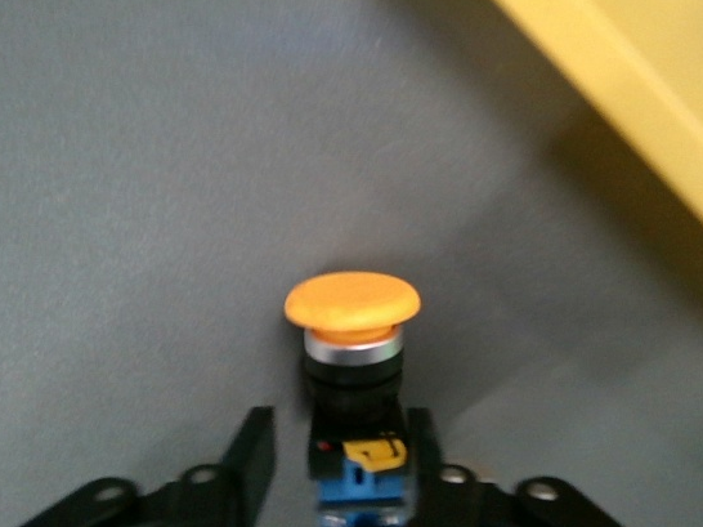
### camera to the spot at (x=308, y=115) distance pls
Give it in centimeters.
15.1

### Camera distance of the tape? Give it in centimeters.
no tape in this image

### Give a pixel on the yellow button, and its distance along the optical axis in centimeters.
(x=352, y=309), 13.8 centimeters

